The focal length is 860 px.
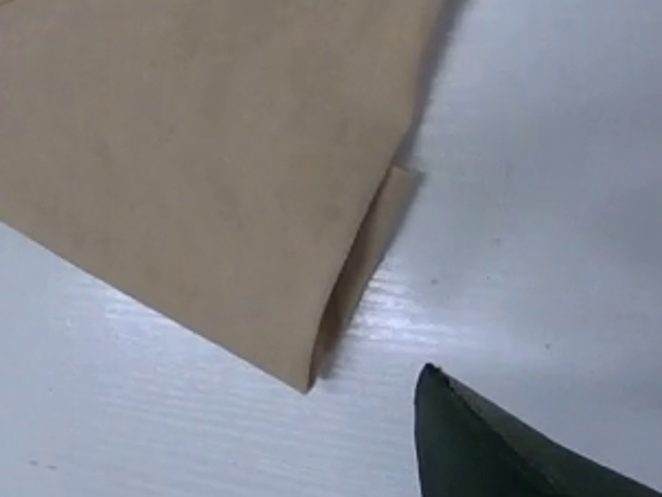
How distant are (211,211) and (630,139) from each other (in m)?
0.11

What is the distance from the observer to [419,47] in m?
0.21

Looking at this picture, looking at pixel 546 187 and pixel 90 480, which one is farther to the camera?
pixel 90 480

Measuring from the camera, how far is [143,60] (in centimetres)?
23.9

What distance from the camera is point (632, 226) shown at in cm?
20.5

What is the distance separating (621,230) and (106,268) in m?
0.14

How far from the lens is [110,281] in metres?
0.26

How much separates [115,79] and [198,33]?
0.03 m

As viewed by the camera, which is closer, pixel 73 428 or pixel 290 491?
pixel 290 491

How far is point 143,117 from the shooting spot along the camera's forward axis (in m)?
0.24

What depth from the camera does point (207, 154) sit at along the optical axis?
238 mm

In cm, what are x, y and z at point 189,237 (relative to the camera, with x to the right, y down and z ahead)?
(-4.1, -0.3, 24.5)

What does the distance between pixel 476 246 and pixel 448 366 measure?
0.106 ft

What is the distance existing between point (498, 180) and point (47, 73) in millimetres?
134

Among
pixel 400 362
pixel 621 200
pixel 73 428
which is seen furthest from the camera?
pixel 73 428

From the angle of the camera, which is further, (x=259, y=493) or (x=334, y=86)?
(x=259, y=493)

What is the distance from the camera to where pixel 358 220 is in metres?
0.23

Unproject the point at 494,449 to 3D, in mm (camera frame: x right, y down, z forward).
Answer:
(20, 25, 109)

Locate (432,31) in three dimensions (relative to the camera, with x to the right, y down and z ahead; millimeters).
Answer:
(24, -52, 213)

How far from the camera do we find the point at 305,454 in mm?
244

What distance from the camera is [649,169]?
0.20 m

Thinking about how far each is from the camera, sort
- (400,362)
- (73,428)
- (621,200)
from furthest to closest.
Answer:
(73,428) > (400,362) > (621,200)
